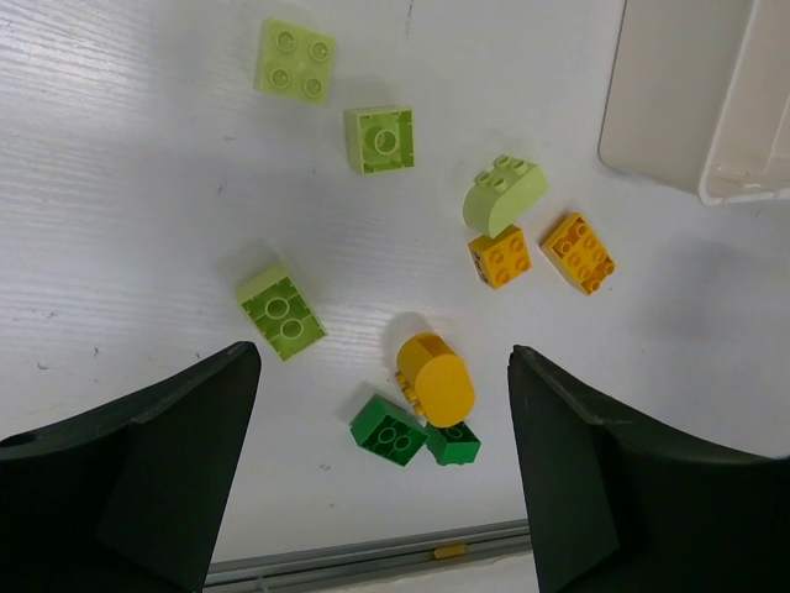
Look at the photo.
How deep is the small green brick seen at x=385, y=431 relative to the fingertips, in the gripper's pointing direction? A rough figure will do. Spell it out.
sixty-three millimetres
